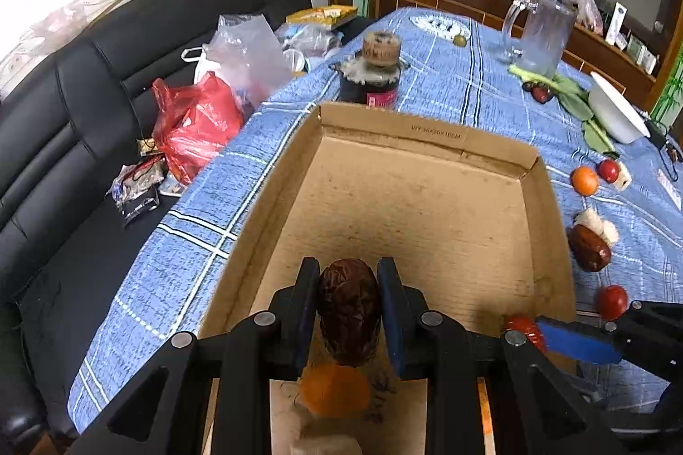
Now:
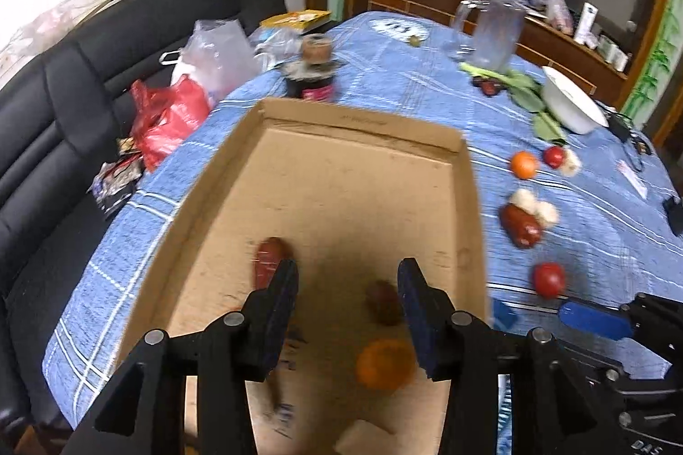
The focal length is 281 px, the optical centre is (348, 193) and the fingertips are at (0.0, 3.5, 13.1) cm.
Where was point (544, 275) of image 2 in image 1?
[609, 298]
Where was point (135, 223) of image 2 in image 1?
[171, 255]
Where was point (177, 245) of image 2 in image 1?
[235, 284]
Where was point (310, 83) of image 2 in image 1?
[377, 87]
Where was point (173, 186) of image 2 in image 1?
[217, 208]
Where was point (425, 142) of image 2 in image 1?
[498, 157]
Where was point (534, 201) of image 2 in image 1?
[600, 221]
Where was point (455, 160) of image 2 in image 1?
[528, 177]
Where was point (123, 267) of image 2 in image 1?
[160, 309]
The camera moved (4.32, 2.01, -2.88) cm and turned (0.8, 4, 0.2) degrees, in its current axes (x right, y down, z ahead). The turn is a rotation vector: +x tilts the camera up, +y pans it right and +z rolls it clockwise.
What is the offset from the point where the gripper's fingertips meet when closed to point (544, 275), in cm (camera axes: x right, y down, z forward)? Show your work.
Match in image 1: (609, 298)
Lens distortion: too large to triangulate
Depth by eye ≈ 17.7 cm
Right of the camera ≈ 15.7 cm
Down from the camera ≈ 6.5 cm
Offset = (right, down, depth) - fingertips = (15.7, 6.5, 17.7) - (0.0, 3.5, 13.1) = (15.7, 3.0, 4.6) cm
Would closing now pinch that exact spot? no
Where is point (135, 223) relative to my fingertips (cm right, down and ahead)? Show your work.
Match in image 1: (171, 255)
Lens distortion: noticeable, but triangulation still works here
Corrected for the turn = (171, 255) rotated by (-0.8, -4, -0.2) degrees = (142, 263)
Disparity in y = 263 - 223 = 40 px
Pixels from centre = 263 - 193 = 70 px
Depth = (focal length × move down - pixels from centre × move ahead) / disparity = (281 × 2.01 - 70 × (-2.88)) / 40 = (564.81 - (-201.6)) / 40 = 766.41 / 40 = 19.2 cm
Right of the camera ≈ -18.5 cm
Down from the camera ≈ 2.6 cm
Offset = (right, down, depth) - fingertips = (-18.5, 2.6, 19.2) - (0.0, 3.5, 13.1) = (-18.5, -0.9, 6.1) cm
Would closing now pinch that exact spot? no
